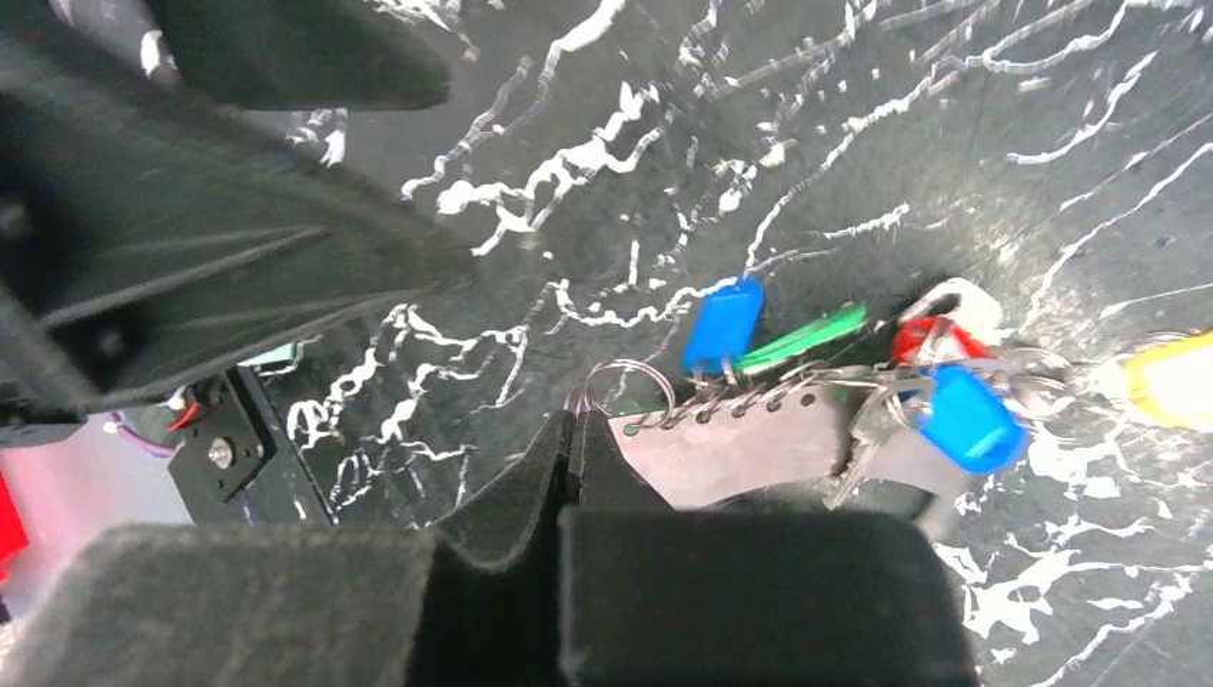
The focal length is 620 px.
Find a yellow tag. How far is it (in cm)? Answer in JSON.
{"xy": [1169, 371], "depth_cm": 17.3}
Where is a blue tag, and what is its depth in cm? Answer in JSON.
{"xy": [730, 314], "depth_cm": 21.7}
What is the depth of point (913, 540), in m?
0.033
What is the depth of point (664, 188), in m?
0.240
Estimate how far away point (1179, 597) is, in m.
0.179
